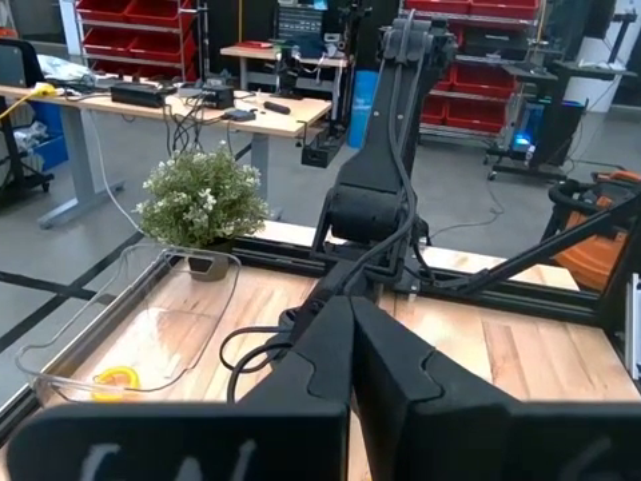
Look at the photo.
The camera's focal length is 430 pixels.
The potted plant has a width of 19 cm.
The estimated depth of the potted plant from the camera is 62 cm.
